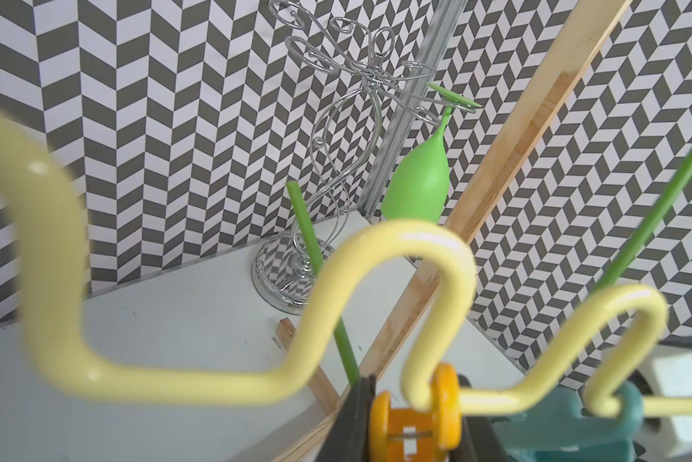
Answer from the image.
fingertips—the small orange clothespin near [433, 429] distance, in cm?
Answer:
2.2 centimeters.
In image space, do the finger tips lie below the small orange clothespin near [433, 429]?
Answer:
No.
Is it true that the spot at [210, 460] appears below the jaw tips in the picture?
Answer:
Yes.
